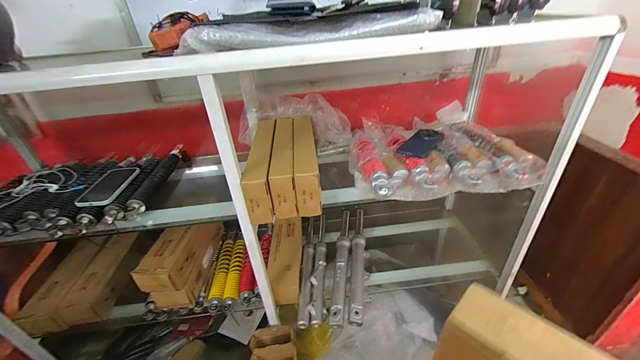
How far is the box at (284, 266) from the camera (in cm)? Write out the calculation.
Edge pixels: (287, 218), (280, 305)
Physical span across the line of sight ≈ 30.3 cm
Span in pixels = √((287 - 280)² + (305 - 218)²) = 87 px
Focal length ≈ 270 px
Depth = focal length · physical span / span in pixels = 270 · 30.3 / 87 = 94.0 cm
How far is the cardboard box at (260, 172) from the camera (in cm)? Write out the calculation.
Edge pixels: (260, 120), (257, 225)
Physical span across the line of sight ≈ 28.6 cm
Span in pixels = √((260 - 257)² + (225 - 120)²) = 105 px
Depth = focal length · physical span / span in pixels = 270 · 28.6 / 105 = 73.5 cm
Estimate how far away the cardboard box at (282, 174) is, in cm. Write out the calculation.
Edge pixels: (278, 118), (283, 218)
Physical span across the line of sight ≈ 27.6 cm
Span in pixels = √((283 - 278)² + (218 - 118)²) = 100 px
Depth = focal length · physical span / span in pixels = 270 · 27.6 / 100 = 74.5 cm
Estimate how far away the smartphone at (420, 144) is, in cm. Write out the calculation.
Edge pixels: (396, 152), (444, 135)
Physical span across the line of sight ≈ 14.1 cm
Span in pixels = √((444 - 396)² + (152 - 135)²) = 51 px
Depth = focal length · physical span / span in pixels = 270 · 14.1 / 51 = 74.6 cm
